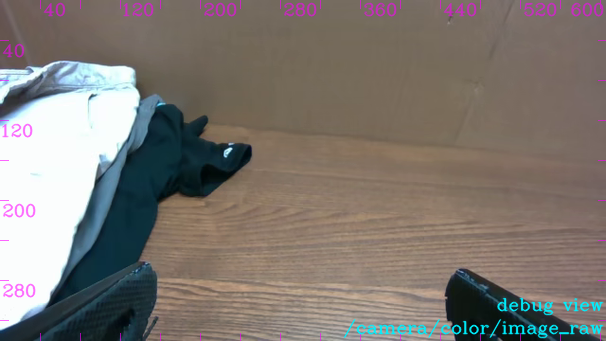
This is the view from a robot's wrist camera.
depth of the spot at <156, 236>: 0.331 meters
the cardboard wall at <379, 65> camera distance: 0.557 meters
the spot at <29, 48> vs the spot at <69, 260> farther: The spot at <29, 48>
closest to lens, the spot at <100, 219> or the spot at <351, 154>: The spot at <100, 219>
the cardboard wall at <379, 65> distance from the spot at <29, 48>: 0.606 meters
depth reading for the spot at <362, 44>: 0.535 meters
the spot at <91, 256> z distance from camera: 0.271 meters
